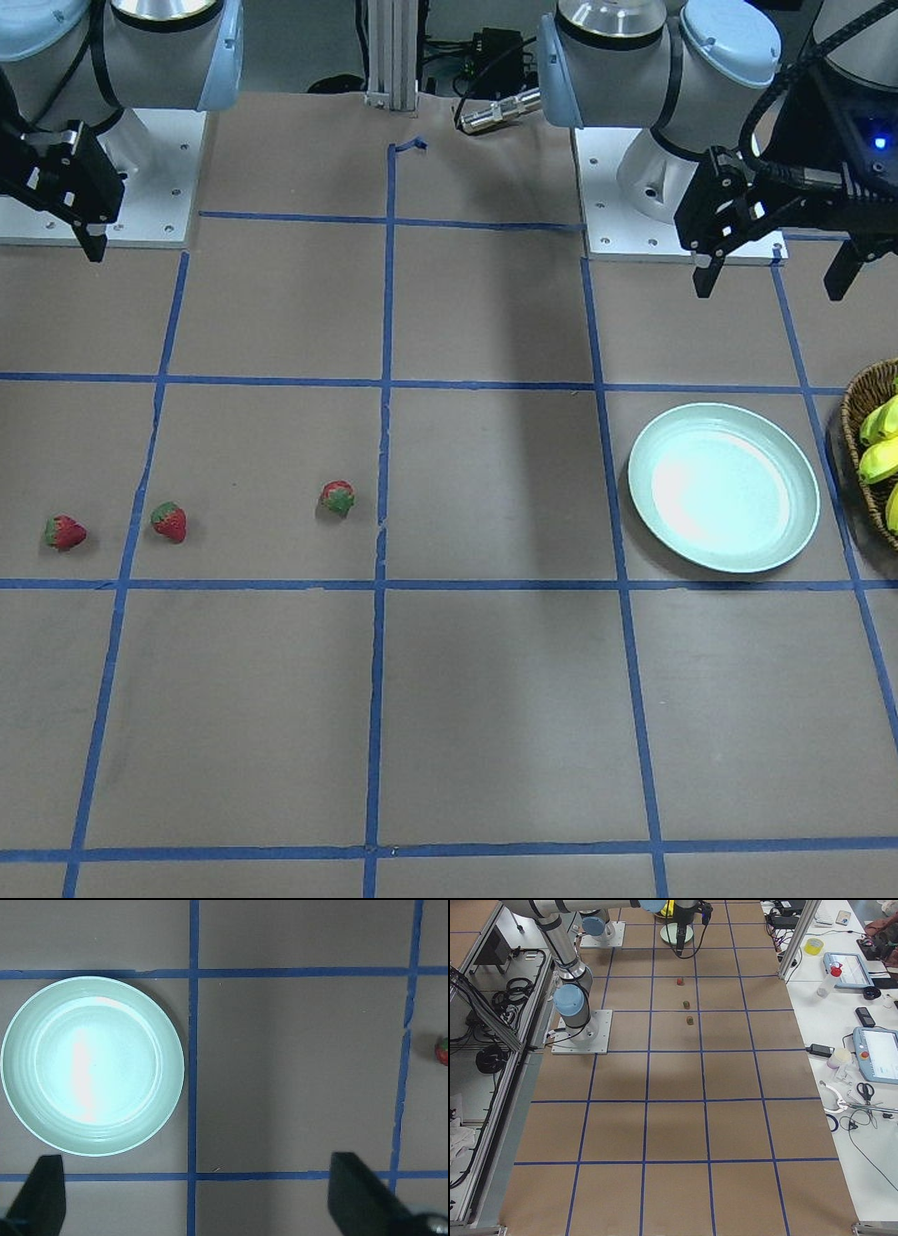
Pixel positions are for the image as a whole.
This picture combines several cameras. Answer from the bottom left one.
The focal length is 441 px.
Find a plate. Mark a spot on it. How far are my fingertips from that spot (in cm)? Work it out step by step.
Where the fingertips would meet: pixel (195, 1164), depth ≈ 15.9 cm
Plate: pixel (92, 1065), depth ≈ 49.5 cm
Ahead = object depth - fingertip depth = 49.5 - 15.9 = 33.6 cm
Right of the fingertips ≈ -9.1 cm
Down from the fingertips ≈ -2.9 cm
Distance = √(ahead² + right² + down²) = √(33.6² + (-9.1)² + (-2.9)²) = 34.9 cm
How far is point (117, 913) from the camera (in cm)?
47.2
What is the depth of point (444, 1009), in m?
0.490
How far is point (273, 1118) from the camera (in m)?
0.512
